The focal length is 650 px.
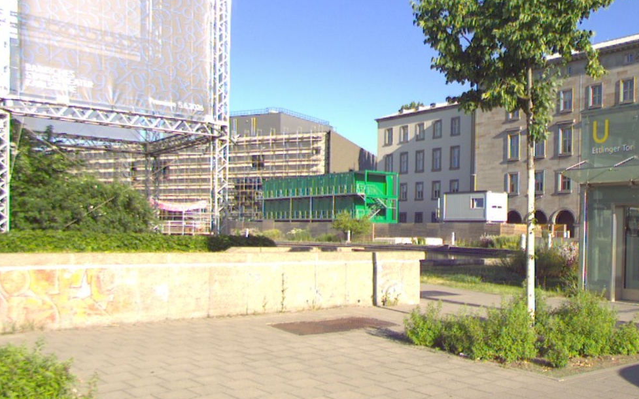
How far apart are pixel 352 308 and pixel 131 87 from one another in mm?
8425

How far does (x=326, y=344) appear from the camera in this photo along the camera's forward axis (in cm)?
752

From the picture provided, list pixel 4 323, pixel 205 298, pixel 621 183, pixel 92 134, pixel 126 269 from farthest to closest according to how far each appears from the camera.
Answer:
1. pixel 92 134
2. pixel 621 183
3. pixel 205 298
4. pixel 126 269
5. pixel 4 323

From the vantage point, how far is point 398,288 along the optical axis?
38.4ft

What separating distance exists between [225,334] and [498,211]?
56.8 m

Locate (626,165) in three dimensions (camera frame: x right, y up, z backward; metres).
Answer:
(6.49, 0.72, -13.06)

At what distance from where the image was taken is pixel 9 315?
8337 millimetres

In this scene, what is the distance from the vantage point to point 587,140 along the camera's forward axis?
47.7 feet

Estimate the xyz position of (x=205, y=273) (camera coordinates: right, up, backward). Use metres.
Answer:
(-1.61, -1.04, -9.72)

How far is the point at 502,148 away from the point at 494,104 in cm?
6821

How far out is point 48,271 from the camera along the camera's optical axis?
28.2 feet

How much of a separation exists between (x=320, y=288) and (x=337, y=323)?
67.5 inches

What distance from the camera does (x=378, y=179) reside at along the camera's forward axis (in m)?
78.9

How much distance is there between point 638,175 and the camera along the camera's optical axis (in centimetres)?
1332

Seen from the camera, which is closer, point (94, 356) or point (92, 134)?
point (94, 356)

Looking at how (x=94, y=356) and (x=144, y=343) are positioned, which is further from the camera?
(x=144, y=343)

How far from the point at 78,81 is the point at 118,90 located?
82 cm

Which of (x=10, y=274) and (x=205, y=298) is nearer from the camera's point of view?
(x=10, y=274)

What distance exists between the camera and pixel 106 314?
352 inches

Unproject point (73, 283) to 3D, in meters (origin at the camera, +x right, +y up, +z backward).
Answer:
(-3.08, -1.04, -8.76)

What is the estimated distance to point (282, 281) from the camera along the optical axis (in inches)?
408

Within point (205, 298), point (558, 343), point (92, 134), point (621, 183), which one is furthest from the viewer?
point (92, 134)

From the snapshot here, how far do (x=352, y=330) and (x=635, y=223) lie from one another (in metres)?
8.97
